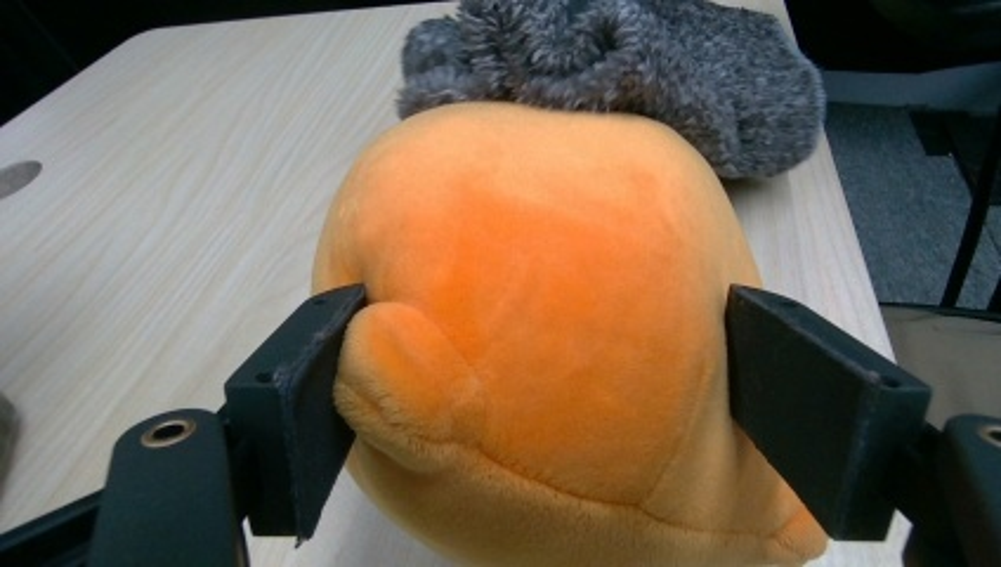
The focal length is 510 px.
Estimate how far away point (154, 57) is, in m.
0.47
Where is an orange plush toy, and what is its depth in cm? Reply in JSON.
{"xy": [532, 227], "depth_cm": 8.3}
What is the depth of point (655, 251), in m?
0.08
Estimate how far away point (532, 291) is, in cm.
7.9
